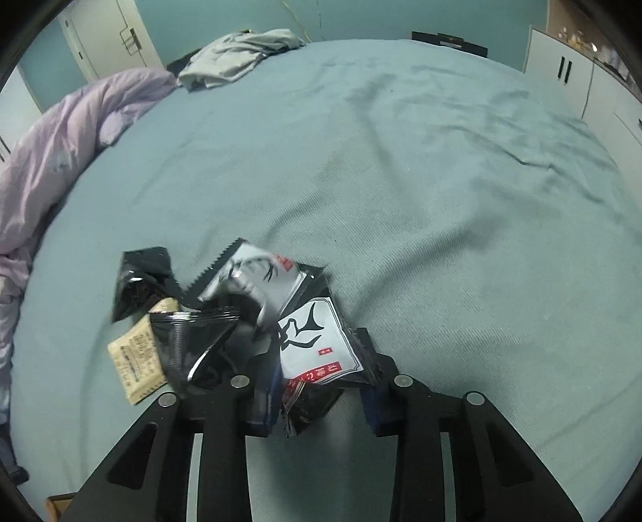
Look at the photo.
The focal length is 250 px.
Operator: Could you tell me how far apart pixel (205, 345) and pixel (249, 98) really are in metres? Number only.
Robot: 0.337
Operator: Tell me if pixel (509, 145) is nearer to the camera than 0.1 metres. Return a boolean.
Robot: False
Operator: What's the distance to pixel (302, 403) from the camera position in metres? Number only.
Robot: 0.094
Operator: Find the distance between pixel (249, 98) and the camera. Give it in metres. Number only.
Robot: 0.279
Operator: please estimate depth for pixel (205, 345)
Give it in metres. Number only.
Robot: 0.102
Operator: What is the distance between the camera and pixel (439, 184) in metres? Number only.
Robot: 0.159
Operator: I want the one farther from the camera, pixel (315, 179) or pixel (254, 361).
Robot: pixel (315, 179)
